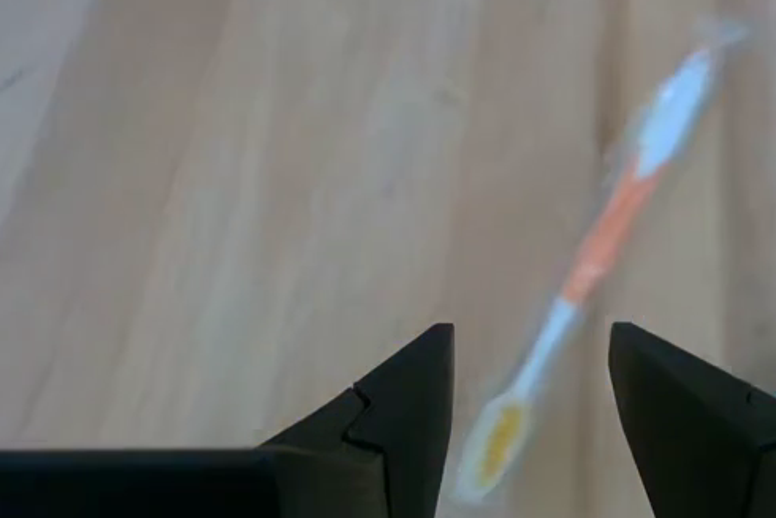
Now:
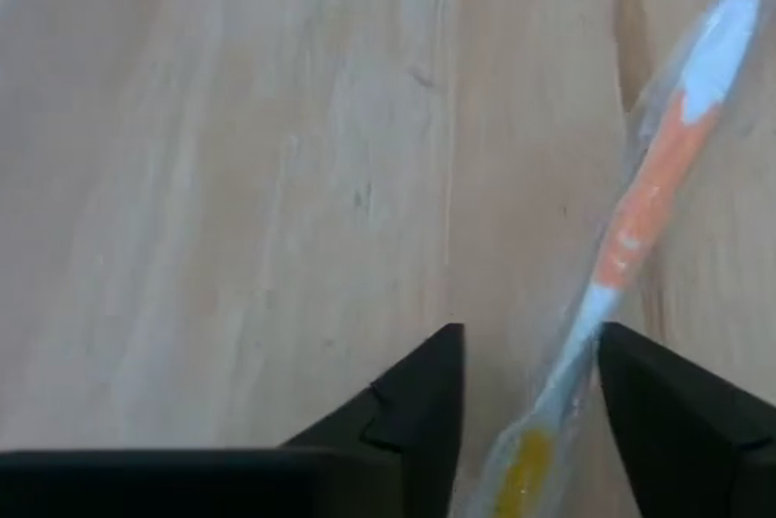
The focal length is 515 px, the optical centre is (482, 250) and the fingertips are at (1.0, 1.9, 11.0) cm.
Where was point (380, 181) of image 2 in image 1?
[402, 182]
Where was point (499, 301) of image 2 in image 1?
[488, 292]
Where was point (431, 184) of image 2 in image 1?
[441, 189]
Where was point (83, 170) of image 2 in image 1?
[168, 156]
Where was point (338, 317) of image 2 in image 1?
[364, 296]
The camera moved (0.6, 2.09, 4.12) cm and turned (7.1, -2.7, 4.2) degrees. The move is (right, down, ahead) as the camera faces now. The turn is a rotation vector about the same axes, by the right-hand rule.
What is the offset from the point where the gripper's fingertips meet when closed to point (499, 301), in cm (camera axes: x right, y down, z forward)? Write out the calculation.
In image 1: (488, 292)
Lens distortion: small
Without the rotation = (488, 292) rotated by (-7.1, 2.7, -4.2) degrees = (518, 356)
Shift in y = 356 - 301 = 55 px
Pixels from centre = 356 - 250 = 106 px
Depth = (focal length * move down - pixels from centre * move ahead) / shift = (515 * 2.09 - 106 * 4.12) / 55 = (1076.35 - 436.72) / 55 = 639.63 / 55 = 11.6 cm
Right of the camera = (x - centre x) * depth / focal length = (499 - 482) * 11.6 / 515 = 0.4 cm
Down from the camera = (y - centre y) * depth / focal length = (301 - 250) * 11.6 / 515 = 1.1 cm
Offset = (right, down, depth) - fingertips = (0.4, 1.1, 11.6) - (1.0, 1.9, 11.0) = (-0.6, -0.8, 0.6) cm
Between the fingers? maybe
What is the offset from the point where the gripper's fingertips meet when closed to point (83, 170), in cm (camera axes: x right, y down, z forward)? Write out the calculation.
In image 1: (168, 156)
Lens distortion: small
Without the rotation = (168, 156) rotated by (-7.1, 2.7, -4.2) degrees = (200, 244)
Shift in x = 200 - 83 = 117 px
Pixels from centre = 200 - 482 = -282 px
Depth = (focal length * move right - pixels from centre * move ahead) / shift = (515 * 0.6 - (-282) * 4.12) / 117 = (309 - (-1161.84)) / 117 = 1470.84 / 117 = 12.6 cm
Right of the camera = (x - centre x) * depth / focal length = (83 - 482) * 12.6 / 515 = -9.8 cm
Down from the camera = (y - centre y) * depth / focal length = (170 - 250) * 12.6 / 515 = -2.0 cm
Offset = (right, down, depth) - fingertips = (-9.8, -2.0, 12.6) - (1.0, 1.9, 11.0) = (-10.8, -3.9, 1.6) cm
Between the fingers? no
